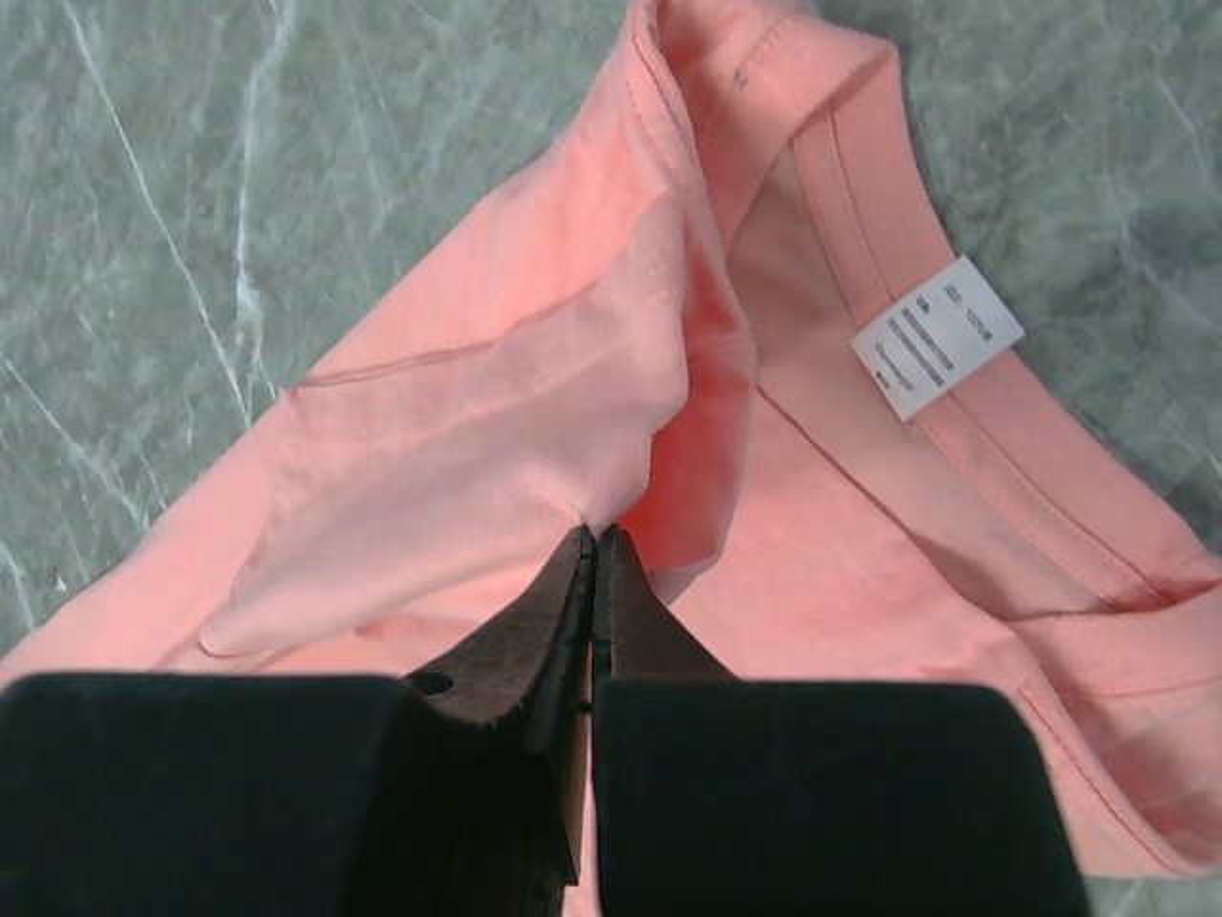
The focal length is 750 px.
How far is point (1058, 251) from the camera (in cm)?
17.7
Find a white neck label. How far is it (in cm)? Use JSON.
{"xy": [951, 323], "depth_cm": 18.3}
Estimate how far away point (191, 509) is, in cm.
32.1
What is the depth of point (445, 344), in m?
0.243
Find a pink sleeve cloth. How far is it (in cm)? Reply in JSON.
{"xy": [621, 339], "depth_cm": 19.4}
